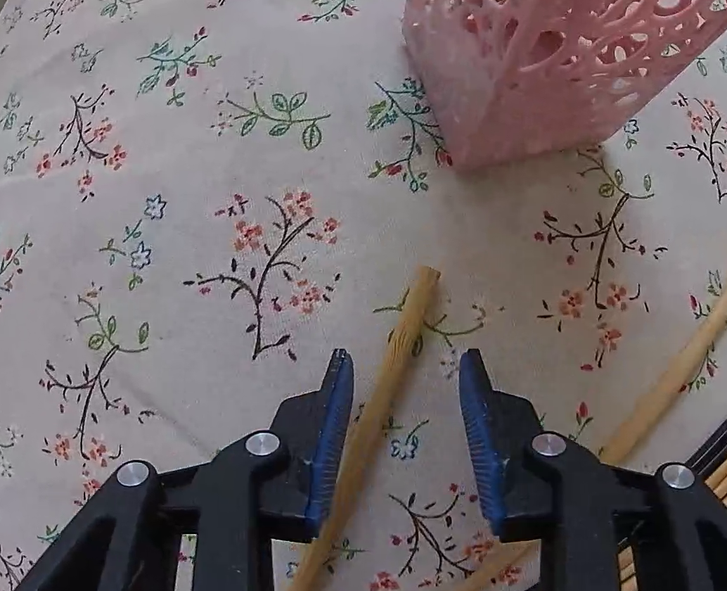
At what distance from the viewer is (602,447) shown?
5.28 inches

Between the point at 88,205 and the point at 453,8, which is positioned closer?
the point at 453,8

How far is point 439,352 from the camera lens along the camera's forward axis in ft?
0.456

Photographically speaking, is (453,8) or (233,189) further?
(233,189)

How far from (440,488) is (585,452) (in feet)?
0.229

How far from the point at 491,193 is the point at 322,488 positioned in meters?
0.113

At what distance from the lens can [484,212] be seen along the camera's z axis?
144 mm

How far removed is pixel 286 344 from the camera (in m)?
0.140

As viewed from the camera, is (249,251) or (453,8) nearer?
(453,8)

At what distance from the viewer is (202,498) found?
6.8cm

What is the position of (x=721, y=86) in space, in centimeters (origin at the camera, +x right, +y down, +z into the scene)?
(18.7, -10.7, 15.0)

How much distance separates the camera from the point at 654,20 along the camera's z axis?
6.4cm

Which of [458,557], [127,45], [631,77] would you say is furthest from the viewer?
[127,45]

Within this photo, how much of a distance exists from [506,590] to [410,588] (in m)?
0.036

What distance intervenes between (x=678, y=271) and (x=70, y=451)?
25.3 cm

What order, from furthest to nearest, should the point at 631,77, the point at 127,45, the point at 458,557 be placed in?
the point at 127,45
the point at 458,557
the point at 631,77

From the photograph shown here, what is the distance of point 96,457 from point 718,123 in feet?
1.026

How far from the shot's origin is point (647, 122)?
0.485 ft

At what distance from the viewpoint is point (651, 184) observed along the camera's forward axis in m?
0.145

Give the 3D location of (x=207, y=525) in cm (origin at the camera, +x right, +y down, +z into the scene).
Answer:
(-2.7, 3.9, 6.2)

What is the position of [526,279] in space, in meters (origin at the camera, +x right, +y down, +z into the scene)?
(0.056, -0.005, 0.141)

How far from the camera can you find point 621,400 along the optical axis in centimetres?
13.5

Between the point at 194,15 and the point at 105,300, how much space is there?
129 millimetres
